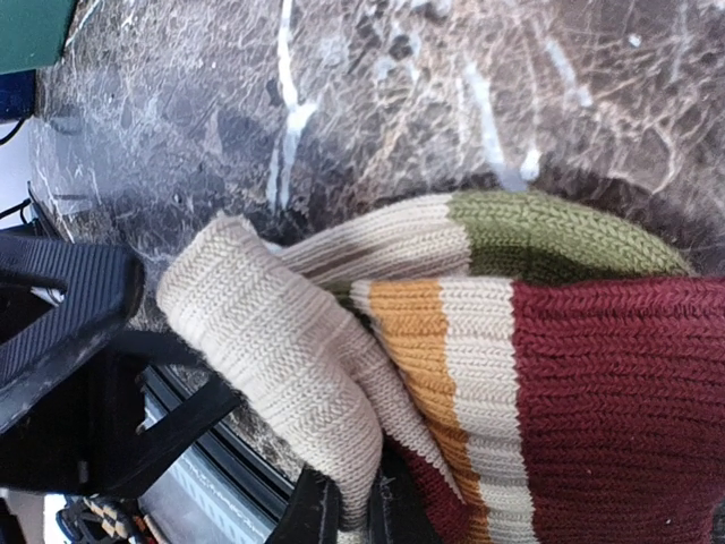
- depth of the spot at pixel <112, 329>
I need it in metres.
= 0.062
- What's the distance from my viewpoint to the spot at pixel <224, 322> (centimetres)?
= 6.6
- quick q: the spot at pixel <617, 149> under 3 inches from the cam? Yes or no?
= Yes.
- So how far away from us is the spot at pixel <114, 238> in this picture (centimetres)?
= 20.3
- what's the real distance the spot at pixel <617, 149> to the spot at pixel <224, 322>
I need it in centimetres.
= 7.4
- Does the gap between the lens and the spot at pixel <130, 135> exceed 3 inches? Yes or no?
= Yes.
